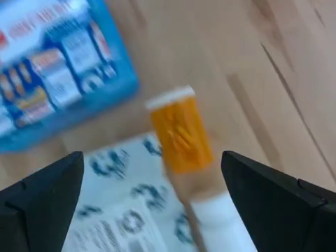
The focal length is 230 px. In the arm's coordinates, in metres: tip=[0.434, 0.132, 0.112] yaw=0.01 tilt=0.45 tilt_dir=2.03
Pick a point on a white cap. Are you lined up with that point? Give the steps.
White cap: pixel (171, 98)
Going straight down, the gripper lands at: (170, 151)
Error right in the image ≈ 0.001 m
Error up in the image ≈ 0.044 m
Image right, in the arm's axes = (cos(yaw), sin(yaw)) = (cos(0.01), sin(0.01)) = (1.000, 0.010)
Image up, in the arm's axes = (-sin(yaw), cos(yaw)) = (-0.010, 1.000)
Move = error right × image right + error up × image up = 0.001 × (1.000, 0.010) + 0.044 × (-0.010, 1.000) = (0.001, 0.044) m
Target = tip + move = (0.434, 0.132) + (0.001, 0.044) = (0.435, 0.176) m
Distance to move = √(0.001² + 0.044²) = 0.044 m
Lined up (within 0.02 m)? 0.044 ≥ 0.02, so no
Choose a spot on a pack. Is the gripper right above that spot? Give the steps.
Pack: pixel (124, 203)
Going straight down, the gripper lands at: (170, 151)
Error right in the image ≈ -0.036 m
Error up in the image ≈ -0.042 m
Image right, in the arm's axes = (cos(yaw), sin(yaw)) = (cos(0.01), sin(0.01)) = (1.000, 0.010)
Image up, in the arm's axes = (-sin(yaw), cos(yaw)) = (-0.010, 1.000)
Move = error right × image right + error up × image up = -0.036 × (1.000, 0.010) + (-0.042) × (-0.010, 1.000) = (-0.036, -0.042) m
Target = tip + move = (0.434, 0.132) + (-0.036, -0.042) = (0.398, 0.090) m
Distance to move = √((-0.036)² + (-0.042)²) = 0.055 m
Lined up (within 0.02 m)? 0.055 ≥ 0.02, so no
